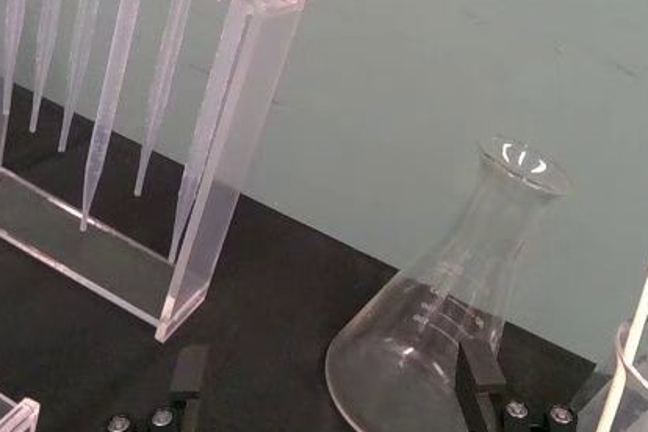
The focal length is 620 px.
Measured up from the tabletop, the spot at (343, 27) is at 87 millimeters.
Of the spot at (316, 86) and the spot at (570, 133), the spot at (316, 86) is lower.
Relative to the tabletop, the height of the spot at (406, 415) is 21 millimeters.
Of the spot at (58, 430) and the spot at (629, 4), the spot at (58, 430) is lower.
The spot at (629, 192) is 50 millimeters above the tabletop.
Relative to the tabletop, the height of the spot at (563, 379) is 0 millimeters.
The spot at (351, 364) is 21 millimeters above the tabletop.
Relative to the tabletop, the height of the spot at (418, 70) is 77 millimeters.
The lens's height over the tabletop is 233 millimeters.
